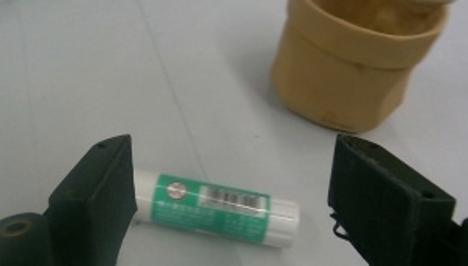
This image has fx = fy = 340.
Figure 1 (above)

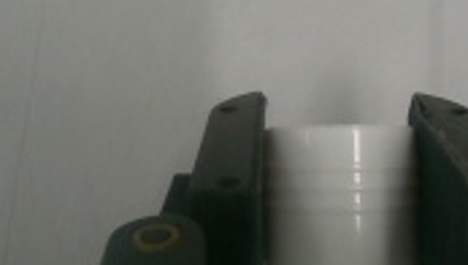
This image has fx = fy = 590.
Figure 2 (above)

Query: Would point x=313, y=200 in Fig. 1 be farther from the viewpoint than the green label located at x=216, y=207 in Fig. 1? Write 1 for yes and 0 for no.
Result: 1
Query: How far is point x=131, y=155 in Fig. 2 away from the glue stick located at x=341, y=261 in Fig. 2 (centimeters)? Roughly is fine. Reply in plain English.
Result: From point x=131, y=155 in Fig. 2 to the glue stick located at x=341, y=261 in Fig. 2 it is 6 cm.
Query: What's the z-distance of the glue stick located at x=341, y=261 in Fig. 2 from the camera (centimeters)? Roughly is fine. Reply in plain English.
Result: The depth of the glue stick located at x=341, y=261 in Fig. 2 is 9 cm.
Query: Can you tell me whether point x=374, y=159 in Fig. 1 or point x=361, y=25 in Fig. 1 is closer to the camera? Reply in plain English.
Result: From the camera's viewpoint, the closer of point x=374, y=159 in Fig. 1 and point x=361, y=25 in Fig. 1 is point x=374, y=159 in Fig. 1.
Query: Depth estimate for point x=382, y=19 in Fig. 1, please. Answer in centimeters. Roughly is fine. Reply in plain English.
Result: Point x=382, y=19 in Fig. 1 has a depth from the camera of 22 cm.
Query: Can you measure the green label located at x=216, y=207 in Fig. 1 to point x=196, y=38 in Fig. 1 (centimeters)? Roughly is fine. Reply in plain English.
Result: Between the green label located at x=216, y=207 in Fig. 1 and point x=196, y=38 in Fig. 1, the distance is 15 cm.
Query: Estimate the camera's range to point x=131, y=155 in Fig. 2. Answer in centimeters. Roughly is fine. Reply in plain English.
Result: By my estimate, point x=131, y=155 in Fig. 2 is 13 cm from the camera.
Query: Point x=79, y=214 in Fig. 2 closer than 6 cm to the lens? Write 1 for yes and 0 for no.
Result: 0
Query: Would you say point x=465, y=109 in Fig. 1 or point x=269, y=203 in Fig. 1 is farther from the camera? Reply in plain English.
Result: Of point x=465, y=109 in Fig. 1 and point x=269, y=203 in Fig. 1, the one farther from the camera is point x=465, y=109 in Fig. 1.
